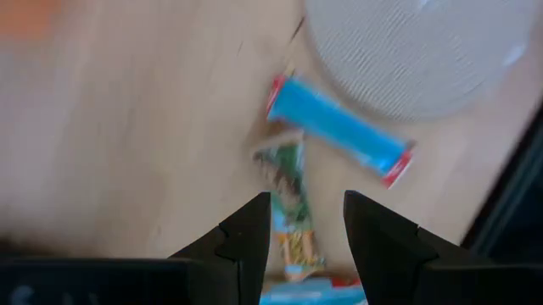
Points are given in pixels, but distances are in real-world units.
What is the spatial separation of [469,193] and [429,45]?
0.156 metres

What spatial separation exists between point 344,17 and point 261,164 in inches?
5.85

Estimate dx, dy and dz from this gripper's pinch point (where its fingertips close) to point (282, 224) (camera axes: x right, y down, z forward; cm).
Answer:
(-0.2, 4.5, 14.2)

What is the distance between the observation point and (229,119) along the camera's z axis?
24.3 cm

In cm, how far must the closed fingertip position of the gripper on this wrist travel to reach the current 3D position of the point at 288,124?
14.6

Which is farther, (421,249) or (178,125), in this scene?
(178,125)

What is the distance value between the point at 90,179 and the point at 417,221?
312mm

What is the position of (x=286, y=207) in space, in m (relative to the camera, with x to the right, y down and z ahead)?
(0.011, 0.048, 0.249)

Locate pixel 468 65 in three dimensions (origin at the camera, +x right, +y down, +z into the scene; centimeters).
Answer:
(18.4, -8.4, 25.7)

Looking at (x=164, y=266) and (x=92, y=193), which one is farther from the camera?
(x=92, y=193)

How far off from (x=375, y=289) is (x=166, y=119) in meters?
0.212

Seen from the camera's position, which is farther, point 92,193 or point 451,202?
point 451,202

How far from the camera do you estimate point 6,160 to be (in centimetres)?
22.5

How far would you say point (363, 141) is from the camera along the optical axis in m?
0.243

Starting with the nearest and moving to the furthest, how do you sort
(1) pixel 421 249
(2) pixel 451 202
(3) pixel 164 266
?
(3) pixel 164 266
(1) pixel 421 249
(2) pixel 451 202

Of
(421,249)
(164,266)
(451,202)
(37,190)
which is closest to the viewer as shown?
(164,266)

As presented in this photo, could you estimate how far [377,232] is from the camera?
0.251 ft

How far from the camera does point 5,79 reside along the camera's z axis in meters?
0.219

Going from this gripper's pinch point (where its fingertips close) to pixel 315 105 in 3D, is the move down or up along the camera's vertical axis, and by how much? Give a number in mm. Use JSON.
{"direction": "up", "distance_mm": 61}

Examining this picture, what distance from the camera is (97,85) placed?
228mm

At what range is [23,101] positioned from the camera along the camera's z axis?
0.729 ft

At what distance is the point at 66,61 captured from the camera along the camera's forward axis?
224 mm

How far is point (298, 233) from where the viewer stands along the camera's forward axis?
0.249 meters

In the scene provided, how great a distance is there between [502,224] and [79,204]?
41.7 centimetres

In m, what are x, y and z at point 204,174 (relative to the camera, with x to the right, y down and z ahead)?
(-0.062, 0.018, 0.246)

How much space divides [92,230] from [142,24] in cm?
18.4

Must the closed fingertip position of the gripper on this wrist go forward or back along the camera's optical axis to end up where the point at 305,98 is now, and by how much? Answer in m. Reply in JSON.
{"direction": "forward", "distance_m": 0.125}
